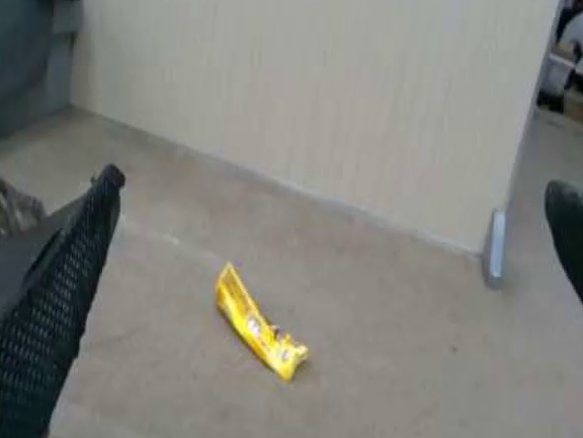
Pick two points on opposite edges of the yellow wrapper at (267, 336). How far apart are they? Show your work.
Actual size ≈ 18.2 cm
Edges: (217, 281), (297, 369)
Size in the image = sqrt((297 - 217)^2 + (369 - 281)^2) = 119 px
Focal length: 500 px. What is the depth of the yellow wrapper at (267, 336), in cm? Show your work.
Depth = focal length * actual size / size in the image = 500 * 18.2 / 119 = 76.5 cm
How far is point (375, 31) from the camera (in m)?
1.232
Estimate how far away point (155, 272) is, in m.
0.903
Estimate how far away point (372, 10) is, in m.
1.221
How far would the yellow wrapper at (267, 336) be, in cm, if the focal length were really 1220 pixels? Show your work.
Depth = focal length * actual size / size in the image = 1220 * 18.2 / 119 = 186.6 cm
